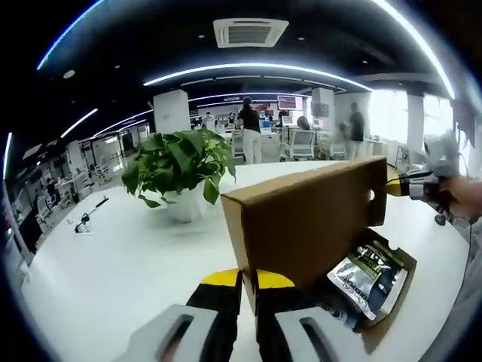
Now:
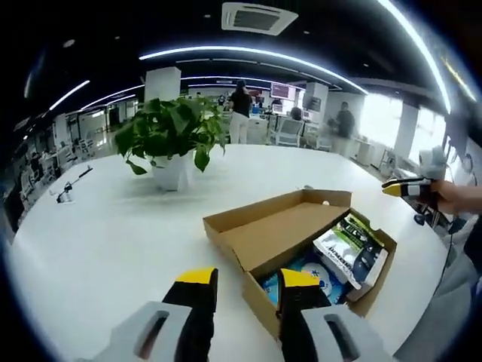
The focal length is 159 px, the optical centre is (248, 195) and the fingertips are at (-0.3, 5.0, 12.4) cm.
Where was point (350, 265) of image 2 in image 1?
[366, 294]
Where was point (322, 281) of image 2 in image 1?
[337, 311]
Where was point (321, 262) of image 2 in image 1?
[338, 291]
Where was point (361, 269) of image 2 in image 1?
[377, 297]
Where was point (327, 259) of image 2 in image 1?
[342, 292]
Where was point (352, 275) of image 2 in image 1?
[367, 305]
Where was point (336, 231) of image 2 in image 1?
[352, 259]
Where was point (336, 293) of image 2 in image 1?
[351, 323]
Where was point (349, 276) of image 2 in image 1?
[363, 307]
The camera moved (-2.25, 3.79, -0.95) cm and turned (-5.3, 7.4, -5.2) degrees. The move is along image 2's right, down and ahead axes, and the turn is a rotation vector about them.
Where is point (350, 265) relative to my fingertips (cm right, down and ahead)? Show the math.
Same point in image 1: (366, 294)
Lens distortion: too large to triangulate
Estimated depth ≈ 20.6 cm
Right of the camera ≈ 17.1 cm
Down from the camera ≈ 11.6 cm
From the fingertips = (right, down, depth) - fingertips = (17.1, 11.6, 20.6) - (-0.3, 5.0, 12.4) = (17.4, 6.6, 8.2) cm
Is that point where the fingertips would close? no
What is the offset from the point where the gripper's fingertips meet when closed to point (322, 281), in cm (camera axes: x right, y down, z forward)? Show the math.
Same point in image 1: (337, 311)
Lens distortion: too large to triangulate
Estimated depth ≈ 22.2 cm
Right of the camera ≈ 12.8 cm
Down from the camera ≈ 14.7 cm
From the fingertips = (right, down, depth) - fingertips = (12.8, 14.7, 22.2) - (-0.3, 5.0, 12.4) = (13.1, 9.7, 9.8) cm
Is that point where the fingertips would close? no
